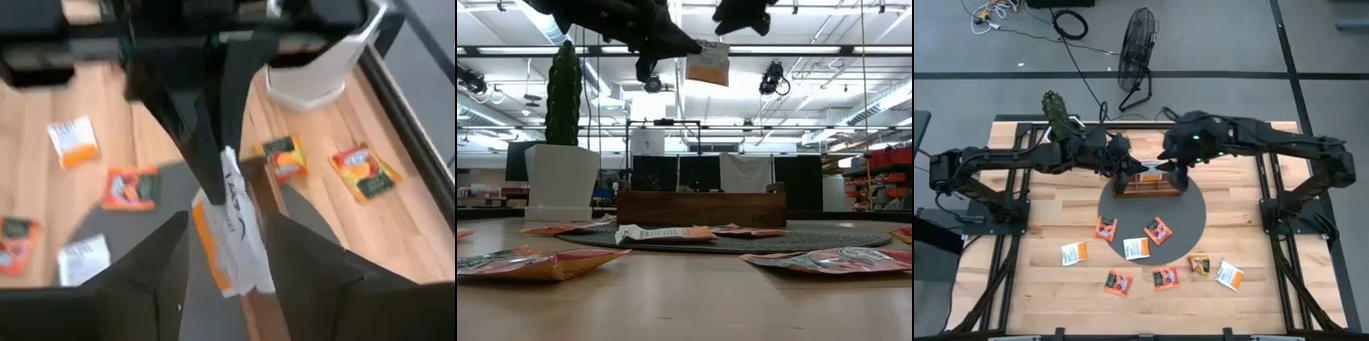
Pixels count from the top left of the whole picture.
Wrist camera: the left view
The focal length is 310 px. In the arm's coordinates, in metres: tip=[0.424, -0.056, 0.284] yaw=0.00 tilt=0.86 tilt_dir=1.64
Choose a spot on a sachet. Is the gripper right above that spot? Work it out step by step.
Sachet: at (231, 232)
Spot straight below the gripper: (230, 253)
Offset right in the picture ~ 0.001 m
Offset up in the picture ~ 0.009 m
Picture right, in the arm's axes = (cos(yaw), sin(yaw)) = (cos(0.00), sin(0.00)) = (1.000, 0.000)
Picture up, in the arm's axes = (-sin(yaw), cos(yaw)) = (0.000, 1.000)
Move = offset right * picture right + offset up * picture up = 0.001 * (1.000, 0.000) + 0.009 * (0.000, 1.000) = (0.001, 0.009) m
New position = tip + move = (0.424, -0.056) + (0.001, 0.009) = (0.425, -0.047) m
Distance to move = sqrt(0.001**2 + 0.009**2) = 0.009 m
Lined up (within 0.02 m)? 0.009 < 0.02, so yes
